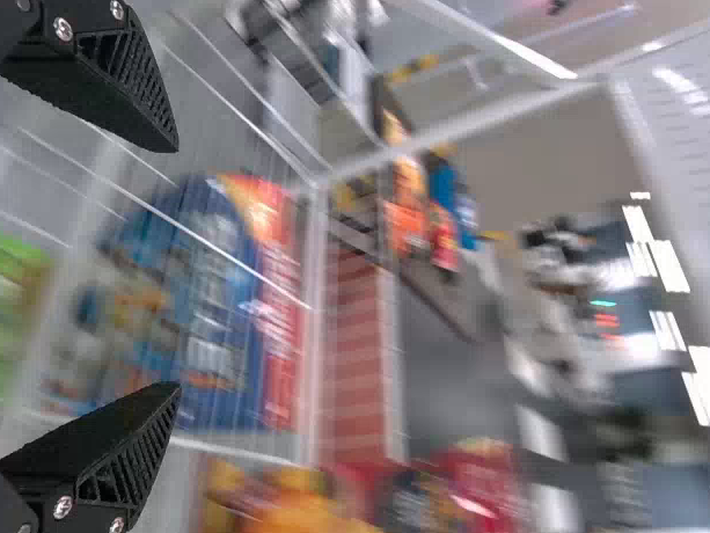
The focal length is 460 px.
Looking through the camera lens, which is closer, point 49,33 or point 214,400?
point 49,33

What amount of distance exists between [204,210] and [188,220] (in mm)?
21

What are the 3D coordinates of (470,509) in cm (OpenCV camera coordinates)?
(8.0, 16.8, 31.2)

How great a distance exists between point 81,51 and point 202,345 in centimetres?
36.1

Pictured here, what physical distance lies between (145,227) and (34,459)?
16.38 inches

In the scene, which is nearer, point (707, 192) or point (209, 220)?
point (707, 192)

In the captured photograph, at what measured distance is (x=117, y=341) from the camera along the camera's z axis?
43.7cm

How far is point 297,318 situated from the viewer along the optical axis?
0.498m

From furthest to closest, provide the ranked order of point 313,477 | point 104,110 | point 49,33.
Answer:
point 313,477, point 104,110, point 49,33

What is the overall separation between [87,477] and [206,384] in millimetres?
329

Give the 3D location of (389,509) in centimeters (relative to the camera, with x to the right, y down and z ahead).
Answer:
(2.3, 16.4, 30.6)

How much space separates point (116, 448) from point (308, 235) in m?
0.450

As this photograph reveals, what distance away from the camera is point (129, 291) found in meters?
0.455

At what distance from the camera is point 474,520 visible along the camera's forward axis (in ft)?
1.011

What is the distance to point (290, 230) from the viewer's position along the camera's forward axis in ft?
1.752

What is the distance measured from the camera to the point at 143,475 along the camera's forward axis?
125mm

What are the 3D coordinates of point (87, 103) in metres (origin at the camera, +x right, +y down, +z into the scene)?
(-0.068, -0.042, 0.116)

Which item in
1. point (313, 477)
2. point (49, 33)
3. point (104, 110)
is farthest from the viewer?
point (313, 477)

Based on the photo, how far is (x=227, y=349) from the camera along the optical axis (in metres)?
0.434

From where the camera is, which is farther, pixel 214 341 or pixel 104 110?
pixel 214 341

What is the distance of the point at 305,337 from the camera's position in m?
0.498

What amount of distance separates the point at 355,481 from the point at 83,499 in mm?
246

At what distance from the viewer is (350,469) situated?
0.325 m
